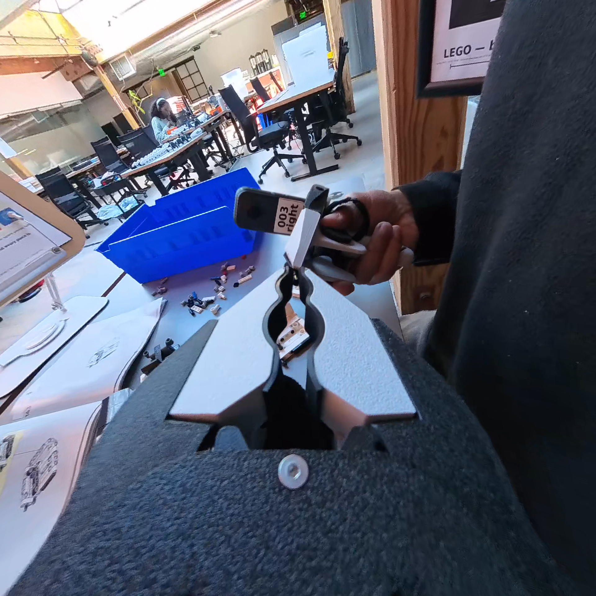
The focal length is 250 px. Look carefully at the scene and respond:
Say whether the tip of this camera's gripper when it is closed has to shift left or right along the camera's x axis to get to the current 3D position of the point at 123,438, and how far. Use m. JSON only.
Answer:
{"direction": "left", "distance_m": 0.041}

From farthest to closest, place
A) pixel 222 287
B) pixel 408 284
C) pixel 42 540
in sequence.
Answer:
pixel 408 284, pixel 222 287, pixel 42 540

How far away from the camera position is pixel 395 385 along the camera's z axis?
72 mm

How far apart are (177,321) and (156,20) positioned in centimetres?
747.5

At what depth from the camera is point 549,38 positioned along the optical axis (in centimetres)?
12.2

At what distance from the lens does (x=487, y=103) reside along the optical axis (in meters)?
0.163

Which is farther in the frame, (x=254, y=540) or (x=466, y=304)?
(x=466, y=304)

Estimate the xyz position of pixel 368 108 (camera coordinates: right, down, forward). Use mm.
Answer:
(1161, -3111, 4111)

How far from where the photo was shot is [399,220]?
261mm

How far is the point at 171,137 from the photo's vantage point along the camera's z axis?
3.299 m

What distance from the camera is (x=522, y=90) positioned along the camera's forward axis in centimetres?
13.8

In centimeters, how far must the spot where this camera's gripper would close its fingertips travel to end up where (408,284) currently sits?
94.1

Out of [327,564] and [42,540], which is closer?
[327,564]

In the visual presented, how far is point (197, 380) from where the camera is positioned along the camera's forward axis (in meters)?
0.073

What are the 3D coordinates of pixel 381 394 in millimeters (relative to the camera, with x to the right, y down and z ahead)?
(23, 27, 69)

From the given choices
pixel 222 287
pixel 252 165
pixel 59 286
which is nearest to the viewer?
pixel 222 287

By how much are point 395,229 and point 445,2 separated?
0.447 metres

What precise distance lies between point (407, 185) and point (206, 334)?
0.282 metres

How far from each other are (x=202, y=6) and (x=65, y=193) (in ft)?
14.703

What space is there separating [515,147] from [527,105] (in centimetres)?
2.0

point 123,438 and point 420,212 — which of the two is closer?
point 123,438

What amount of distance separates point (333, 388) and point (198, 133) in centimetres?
428.7

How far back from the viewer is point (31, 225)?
42.6 cm

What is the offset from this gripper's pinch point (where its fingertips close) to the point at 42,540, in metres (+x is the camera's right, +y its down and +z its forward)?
(-0.227, 0.231, 0.070)

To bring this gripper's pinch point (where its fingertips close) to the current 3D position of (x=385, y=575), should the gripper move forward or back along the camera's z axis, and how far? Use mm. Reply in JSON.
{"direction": "back", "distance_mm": 115}

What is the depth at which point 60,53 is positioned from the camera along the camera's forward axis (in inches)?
195.03

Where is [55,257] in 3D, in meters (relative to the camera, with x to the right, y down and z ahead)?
(-0.420, -0.070, 0.433)
